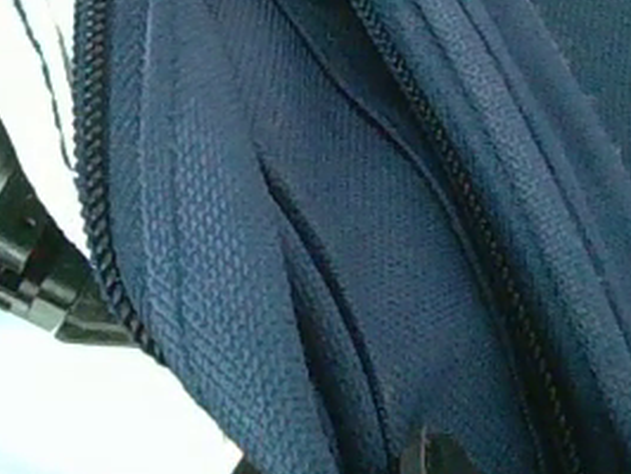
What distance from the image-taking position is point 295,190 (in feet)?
0.35

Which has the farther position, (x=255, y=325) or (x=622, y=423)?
(x=622, y=423)

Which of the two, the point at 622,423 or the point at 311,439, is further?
the point at 622,423

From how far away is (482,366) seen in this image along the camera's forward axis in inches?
4.47

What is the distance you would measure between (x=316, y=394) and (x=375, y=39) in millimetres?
52

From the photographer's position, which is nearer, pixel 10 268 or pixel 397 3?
pixel 397 3

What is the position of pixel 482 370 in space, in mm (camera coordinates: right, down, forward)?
(20, 16, 113)

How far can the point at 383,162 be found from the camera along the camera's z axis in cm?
11.8

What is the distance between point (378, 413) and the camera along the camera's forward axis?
3.76 inches

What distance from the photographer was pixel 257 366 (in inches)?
3.23

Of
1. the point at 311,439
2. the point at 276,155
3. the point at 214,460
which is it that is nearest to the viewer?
the point at 311,439

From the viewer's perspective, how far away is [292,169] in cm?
10.7

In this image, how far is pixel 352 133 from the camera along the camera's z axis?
117mm

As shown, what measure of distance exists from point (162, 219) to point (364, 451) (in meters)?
0.03

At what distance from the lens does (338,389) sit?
0.09m

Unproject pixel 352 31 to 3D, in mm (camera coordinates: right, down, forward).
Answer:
(5, -28, 125)

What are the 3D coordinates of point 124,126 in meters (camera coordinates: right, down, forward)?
(-0.019, -0.011, 0.091)

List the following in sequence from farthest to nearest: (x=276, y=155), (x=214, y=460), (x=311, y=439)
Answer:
(x=214, y=460), (x=276, y=155), (x=311, y=439)

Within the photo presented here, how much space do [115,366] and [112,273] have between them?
24.1 cm

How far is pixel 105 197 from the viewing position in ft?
0.29

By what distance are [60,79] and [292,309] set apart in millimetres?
49

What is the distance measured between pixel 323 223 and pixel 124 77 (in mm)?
28

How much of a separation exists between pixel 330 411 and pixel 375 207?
0.096 feet
